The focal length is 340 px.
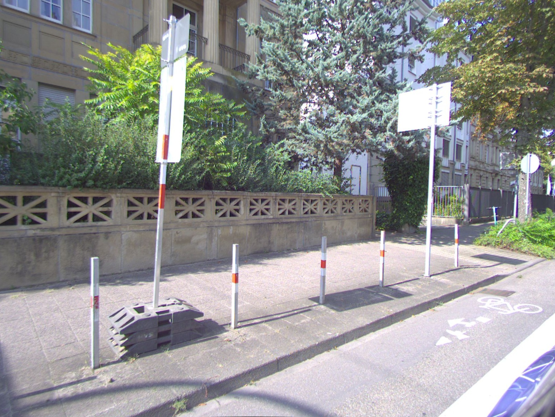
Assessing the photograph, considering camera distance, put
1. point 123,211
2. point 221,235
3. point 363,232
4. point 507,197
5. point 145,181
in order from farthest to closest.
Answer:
point 507,197 → point 363,232 → point 221,235 → point 145,181 → point 123,211

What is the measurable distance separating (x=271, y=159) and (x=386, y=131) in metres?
3.17

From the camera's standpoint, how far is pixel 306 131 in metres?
9.39

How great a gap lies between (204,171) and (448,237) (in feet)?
31.1

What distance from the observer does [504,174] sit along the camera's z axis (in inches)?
1948

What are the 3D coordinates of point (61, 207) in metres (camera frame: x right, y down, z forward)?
(-3.85, -0.02, 5.89)

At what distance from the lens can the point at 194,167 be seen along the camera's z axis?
6368 millimetres

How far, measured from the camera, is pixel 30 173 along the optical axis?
5024mm

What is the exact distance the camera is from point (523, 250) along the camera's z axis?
1078 cm

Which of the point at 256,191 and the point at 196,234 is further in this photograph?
the point at 256,191

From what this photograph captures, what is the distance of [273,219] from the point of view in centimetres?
815

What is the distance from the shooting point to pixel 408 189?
1352cm

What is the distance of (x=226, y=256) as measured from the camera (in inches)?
282

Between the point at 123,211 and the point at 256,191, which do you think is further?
the point at 256,191

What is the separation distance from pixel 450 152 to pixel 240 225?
32.7 metres

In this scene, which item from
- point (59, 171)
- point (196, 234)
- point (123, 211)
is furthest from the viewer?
point (196, 234)

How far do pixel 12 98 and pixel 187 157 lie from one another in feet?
10.0

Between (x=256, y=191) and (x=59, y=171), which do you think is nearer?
(x=59, y=171)

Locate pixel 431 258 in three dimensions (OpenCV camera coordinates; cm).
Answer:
(353, 111, 823)

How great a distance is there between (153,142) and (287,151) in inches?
195

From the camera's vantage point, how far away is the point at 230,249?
7.26 metres

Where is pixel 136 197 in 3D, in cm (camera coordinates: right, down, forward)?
(-257, -19, 611)

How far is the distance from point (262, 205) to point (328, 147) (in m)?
2.64
